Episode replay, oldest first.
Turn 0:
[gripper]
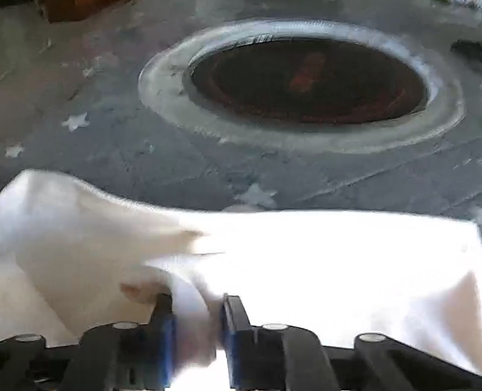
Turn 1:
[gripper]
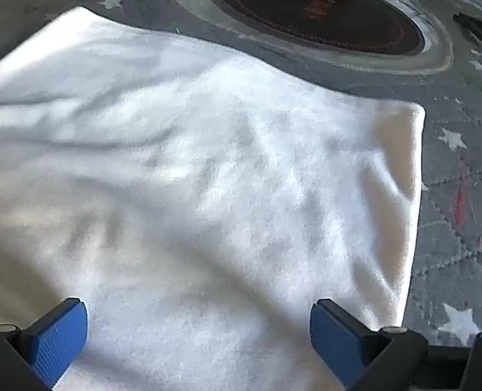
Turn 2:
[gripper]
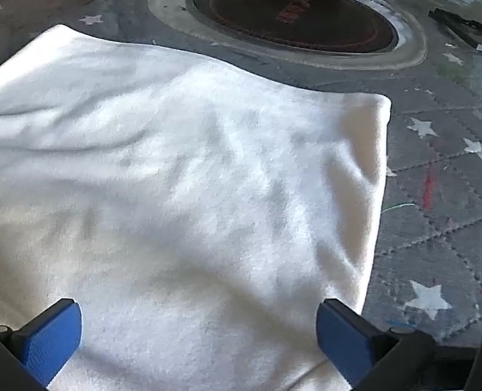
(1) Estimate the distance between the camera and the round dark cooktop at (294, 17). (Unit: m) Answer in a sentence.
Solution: The camera is separated from the round dark cooktop at (294, 17) by 0.457 m.
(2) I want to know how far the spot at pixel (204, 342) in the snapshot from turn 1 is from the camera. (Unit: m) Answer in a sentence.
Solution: The spot at pixel (204, 342) in the snapshot from turn 1 has a depth from the camera of 0.162 m.
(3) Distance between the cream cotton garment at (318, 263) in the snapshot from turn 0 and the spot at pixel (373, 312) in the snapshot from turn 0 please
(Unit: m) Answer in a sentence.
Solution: In the real scene, the cream cotton garment at (318, 263) in the snapshot from turn 0 and the spot at pixel (373, 312) in the snapshot from turn 0 are separated by 0.030 m, point to point.
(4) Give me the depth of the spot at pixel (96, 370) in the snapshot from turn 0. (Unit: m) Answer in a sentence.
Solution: The spot at pixel (96, 370) in the snapshot from turn 0 appears at a camera distance of 0.071 m.
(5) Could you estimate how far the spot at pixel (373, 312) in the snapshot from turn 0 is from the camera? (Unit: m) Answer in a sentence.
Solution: The depth of the spot at pixel (373, 312) in the snapshot from turn 0 is 0.169 m.
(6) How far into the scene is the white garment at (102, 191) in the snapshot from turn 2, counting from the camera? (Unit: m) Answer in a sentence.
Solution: The distance from the camera to the white garment at (102, 191) in the snapshot from turn 2 is 0.221 m.
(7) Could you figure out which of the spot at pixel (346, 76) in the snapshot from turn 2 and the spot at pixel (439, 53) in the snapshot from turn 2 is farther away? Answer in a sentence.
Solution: Given the spot at pixel (346, 76) in the snapshot from turn 2 and the spot at pixel (439, 53) in the snapshot from turn 2, the farther one from the lens is the spot at pixel (439, 53) in the snapshot from turn 2.
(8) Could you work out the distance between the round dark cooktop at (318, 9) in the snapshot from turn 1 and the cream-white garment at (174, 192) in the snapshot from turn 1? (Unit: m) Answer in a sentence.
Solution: The actual distance between the round dark cooktop at (318, 9) in the snapshot from turn 1 and the cream-white garment at (174, 192) in the snapshot from turn 1 is close to 0.330 m.
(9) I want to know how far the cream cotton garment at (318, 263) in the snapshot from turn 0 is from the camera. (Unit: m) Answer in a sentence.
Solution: Relative to the camera, the cream cotton garment at (318, 263) in the snapshot from turn 0 sits at a depth of 0.173 m.
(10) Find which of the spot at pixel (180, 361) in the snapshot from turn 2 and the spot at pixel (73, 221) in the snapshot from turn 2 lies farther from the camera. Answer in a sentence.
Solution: Comparing the spot at pixel (73, 221) in the snapshot from turn 2 and the spot at pixel (180, 361) in the snapshot from turn 2, the more distant object is the spot at pixel (73, 221) in the snapshot from turn 2.
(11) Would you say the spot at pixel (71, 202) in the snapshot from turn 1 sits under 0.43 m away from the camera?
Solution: yes
